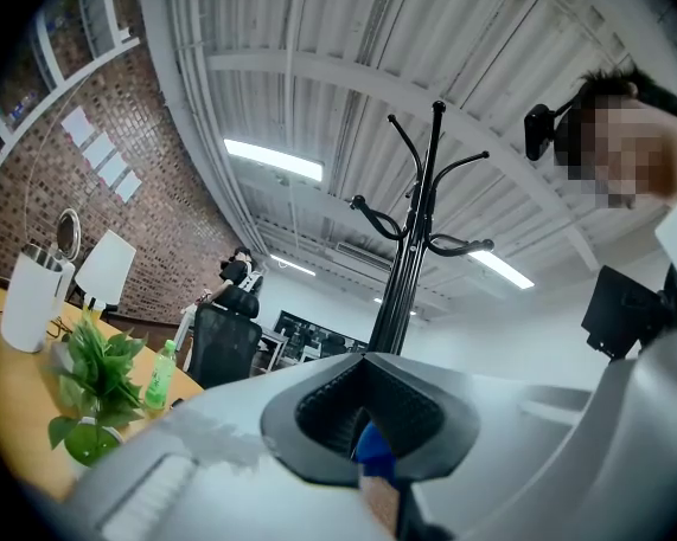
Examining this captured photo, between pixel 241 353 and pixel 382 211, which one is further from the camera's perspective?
pixel 382 211

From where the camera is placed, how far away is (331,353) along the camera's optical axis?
10.303ft

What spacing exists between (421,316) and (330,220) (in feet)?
11.795

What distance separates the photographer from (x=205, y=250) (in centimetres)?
316.8

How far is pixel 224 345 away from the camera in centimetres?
110.7

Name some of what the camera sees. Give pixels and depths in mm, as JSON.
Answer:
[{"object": "pole", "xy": [406, 275], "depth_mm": 274}]

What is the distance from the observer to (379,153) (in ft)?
5.551

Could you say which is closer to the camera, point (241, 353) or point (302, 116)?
point (241, 353)

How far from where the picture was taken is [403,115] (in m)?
1.236

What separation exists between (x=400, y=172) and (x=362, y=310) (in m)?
4.040

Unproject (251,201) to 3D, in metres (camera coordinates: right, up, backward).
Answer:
(-1.865, 1.439, -3.529)

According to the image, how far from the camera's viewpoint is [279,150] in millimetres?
1449

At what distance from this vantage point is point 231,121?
1.866 m

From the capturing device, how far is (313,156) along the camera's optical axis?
6.782ft

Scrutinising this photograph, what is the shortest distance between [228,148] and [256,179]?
0.959 m

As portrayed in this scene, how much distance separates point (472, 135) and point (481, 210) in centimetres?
108.3

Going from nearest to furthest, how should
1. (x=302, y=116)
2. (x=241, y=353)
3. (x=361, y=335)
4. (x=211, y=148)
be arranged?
(x=241, y=353)
(x=302, y=116)
(x=211, y=148)
(x=361, y=335)

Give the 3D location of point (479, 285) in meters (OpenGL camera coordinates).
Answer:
(2.442, -0.289, -2.556)
